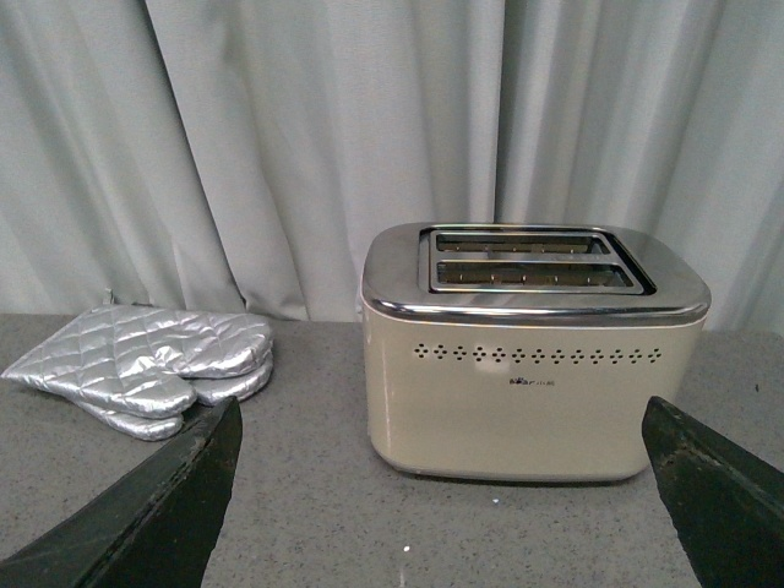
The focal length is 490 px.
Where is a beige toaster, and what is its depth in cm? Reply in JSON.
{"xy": [521, 343], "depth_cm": 32.8}
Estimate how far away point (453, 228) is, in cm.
43.8
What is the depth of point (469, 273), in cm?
37.7
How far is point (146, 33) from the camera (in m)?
0.460
